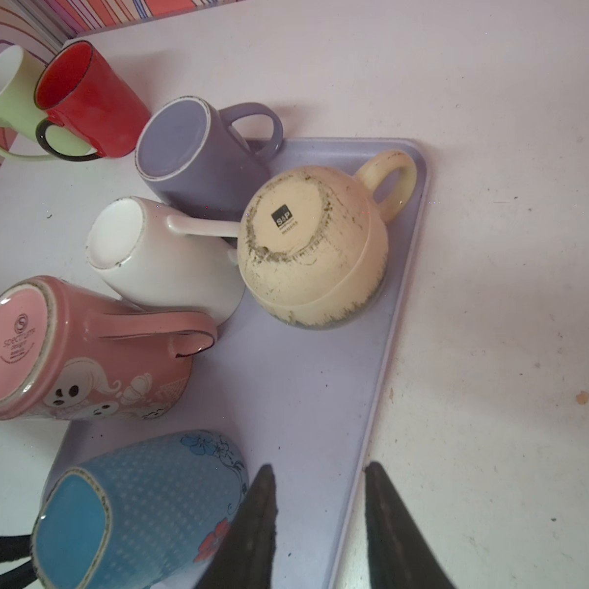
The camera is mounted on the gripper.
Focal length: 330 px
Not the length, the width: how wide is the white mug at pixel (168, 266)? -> Somewhere near 6.7 centimeters.
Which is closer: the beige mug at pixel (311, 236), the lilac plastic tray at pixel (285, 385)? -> The beige mug is the nearer one.
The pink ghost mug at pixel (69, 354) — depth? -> The camera is 19.7 centimeters from the pink ghost mug at pixel (69, 354).
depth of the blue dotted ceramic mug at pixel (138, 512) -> Looks like 17.0 centimeters.
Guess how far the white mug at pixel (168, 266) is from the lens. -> The white mug at pixel (168, 266) sits about 22.7 centimeters away.
